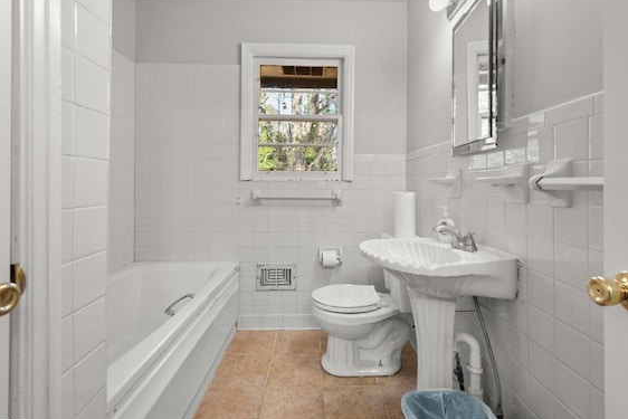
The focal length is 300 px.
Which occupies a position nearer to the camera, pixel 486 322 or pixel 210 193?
pixel 486 322

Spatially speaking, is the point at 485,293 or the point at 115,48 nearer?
the point at 485,293

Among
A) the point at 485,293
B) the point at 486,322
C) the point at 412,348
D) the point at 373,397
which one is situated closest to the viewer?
the point at 485,293

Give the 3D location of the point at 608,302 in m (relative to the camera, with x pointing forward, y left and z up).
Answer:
(0.40, -0.39, -0.12)

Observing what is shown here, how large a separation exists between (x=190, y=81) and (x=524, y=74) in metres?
2.14

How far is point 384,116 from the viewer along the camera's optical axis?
2.33 metres

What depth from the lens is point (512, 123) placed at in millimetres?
1093

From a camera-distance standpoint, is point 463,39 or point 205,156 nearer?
point 463,39

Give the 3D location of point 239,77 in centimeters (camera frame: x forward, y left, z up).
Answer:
(227, 57, 101)

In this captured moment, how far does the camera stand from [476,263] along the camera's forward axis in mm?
1039

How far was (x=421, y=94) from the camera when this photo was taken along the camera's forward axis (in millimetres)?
1997

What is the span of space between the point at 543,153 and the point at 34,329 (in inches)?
53.3

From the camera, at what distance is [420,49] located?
2.01 meters

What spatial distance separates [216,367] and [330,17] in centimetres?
257

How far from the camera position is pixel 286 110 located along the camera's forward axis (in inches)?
93.1

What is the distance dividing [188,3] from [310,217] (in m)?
1.88

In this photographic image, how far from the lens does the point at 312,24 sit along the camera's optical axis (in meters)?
2.27

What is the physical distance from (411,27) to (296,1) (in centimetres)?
89

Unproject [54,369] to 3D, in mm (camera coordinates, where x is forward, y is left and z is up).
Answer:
(579, 504, -309)

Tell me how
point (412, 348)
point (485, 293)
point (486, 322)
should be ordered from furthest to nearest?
point (412, 348), point (486, 322), point (485, 293)

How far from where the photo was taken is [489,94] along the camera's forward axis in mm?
1147

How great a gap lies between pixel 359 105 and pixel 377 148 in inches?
14.1

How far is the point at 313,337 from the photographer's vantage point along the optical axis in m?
2.19
